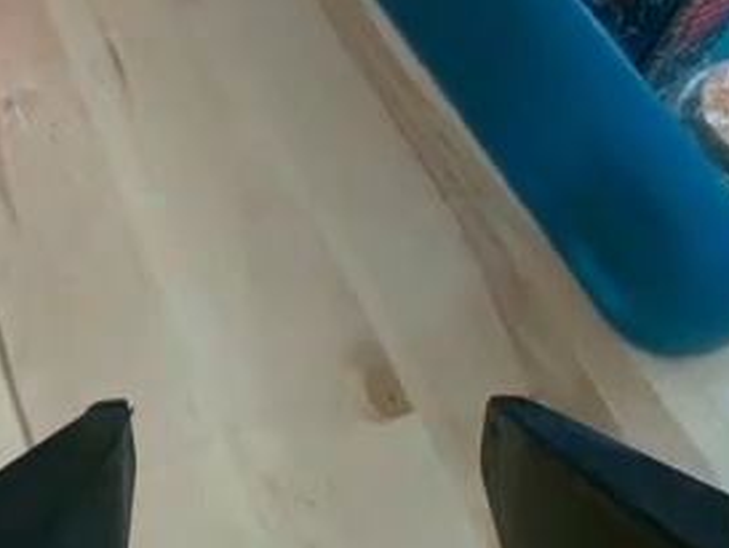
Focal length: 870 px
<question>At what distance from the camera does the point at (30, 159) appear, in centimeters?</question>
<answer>Roughly 22.6 centimeters</answer>
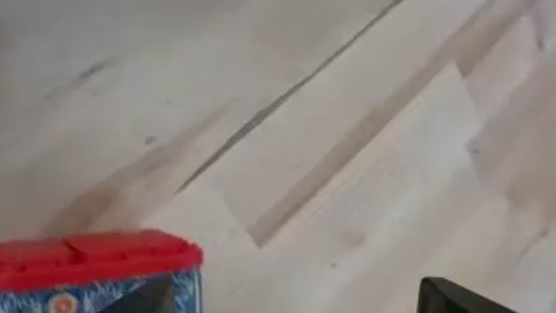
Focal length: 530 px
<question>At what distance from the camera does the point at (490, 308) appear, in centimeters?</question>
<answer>Roughly 8.8 centimeters</answer>
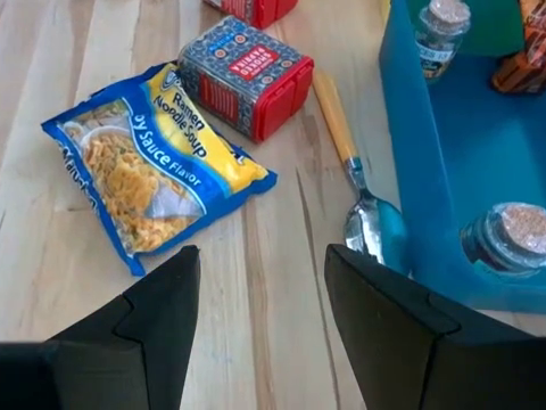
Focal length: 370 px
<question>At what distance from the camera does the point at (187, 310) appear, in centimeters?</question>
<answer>Roughly 8.5 centimeters</answer>
